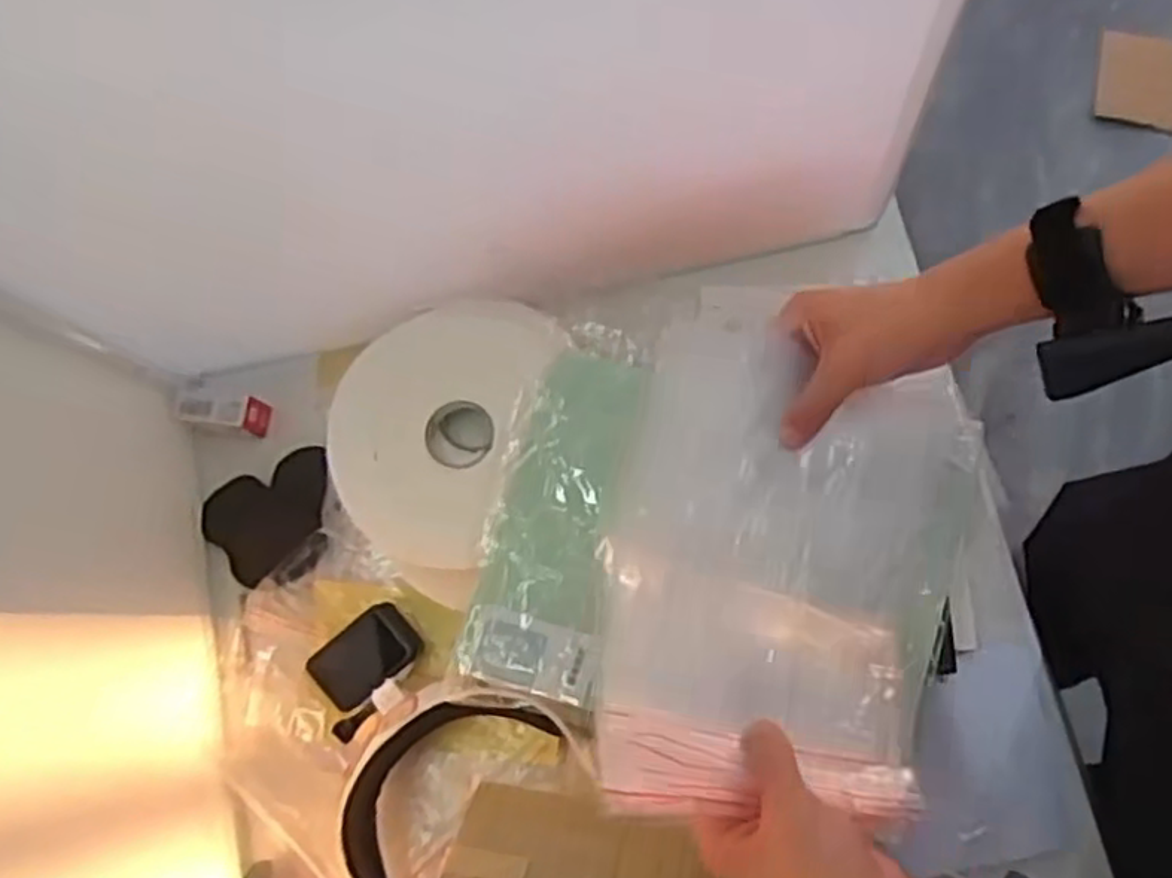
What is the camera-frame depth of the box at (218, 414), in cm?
72.4
